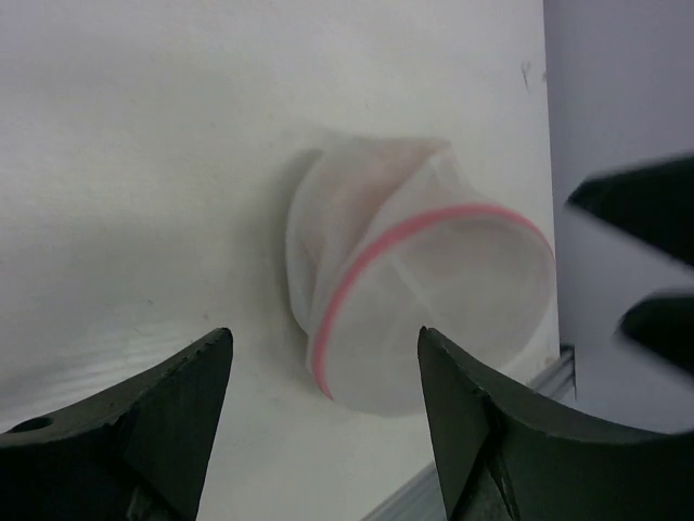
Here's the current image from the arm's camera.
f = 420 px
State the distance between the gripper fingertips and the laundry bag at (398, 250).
approx. 8.6 cm

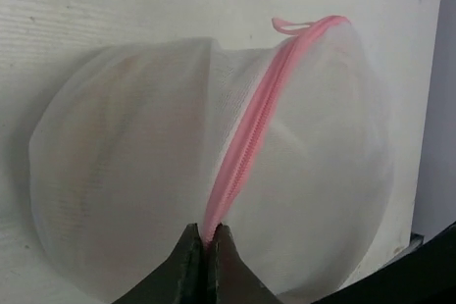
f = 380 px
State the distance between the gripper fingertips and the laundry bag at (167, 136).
approx. 8.5 cm

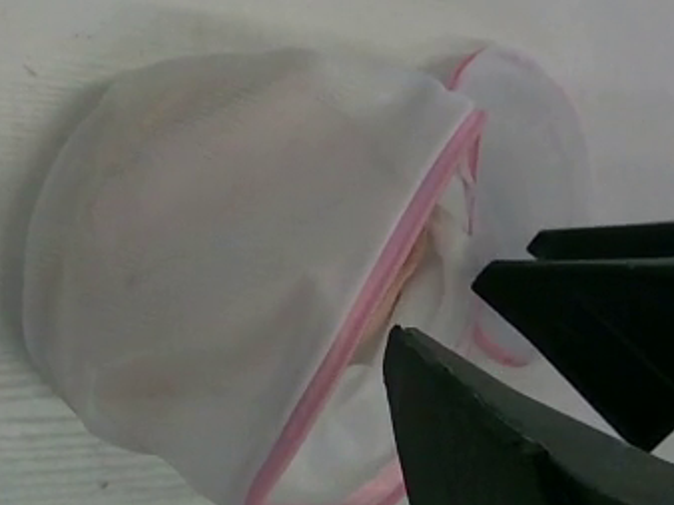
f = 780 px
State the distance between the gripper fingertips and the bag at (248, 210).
approx. 9.8 cm

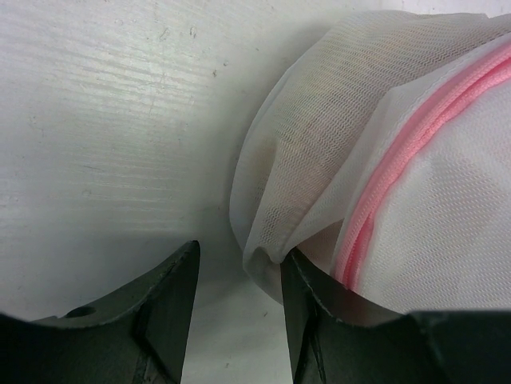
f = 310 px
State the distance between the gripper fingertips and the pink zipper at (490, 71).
approx. 11.2 cm

